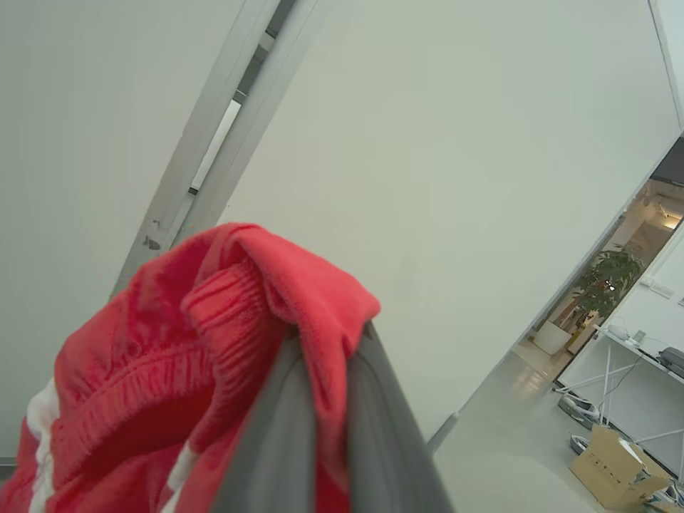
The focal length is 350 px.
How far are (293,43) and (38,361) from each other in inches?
20.41

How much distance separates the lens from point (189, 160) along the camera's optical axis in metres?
0.411

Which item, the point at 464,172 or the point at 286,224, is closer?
the point at 286,224

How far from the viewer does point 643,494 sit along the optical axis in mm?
1827

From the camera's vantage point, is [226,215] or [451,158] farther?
[451,158]

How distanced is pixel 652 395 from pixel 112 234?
153.37 inches

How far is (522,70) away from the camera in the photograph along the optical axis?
568mm

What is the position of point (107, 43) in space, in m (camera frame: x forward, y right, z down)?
(0.320, -0.230, -0.211)

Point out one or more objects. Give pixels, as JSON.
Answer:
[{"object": "shorts", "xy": [205, 335]}]

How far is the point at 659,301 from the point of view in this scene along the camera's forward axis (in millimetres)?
3043

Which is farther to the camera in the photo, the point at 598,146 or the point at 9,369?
the point at 598,146

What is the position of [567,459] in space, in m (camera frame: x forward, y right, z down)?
(2.000, 1.269, 1.143)

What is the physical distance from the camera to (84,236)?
1.276 ft

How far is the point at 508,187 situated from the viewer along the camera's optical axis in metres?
0.695

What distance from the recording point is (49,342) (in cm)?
42.0

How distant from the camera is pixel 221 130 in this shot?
1.353 ft

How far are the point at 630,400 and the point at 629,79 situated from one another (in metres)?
3.273

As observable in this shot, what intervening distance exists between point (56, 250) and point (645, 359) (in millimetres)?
3894
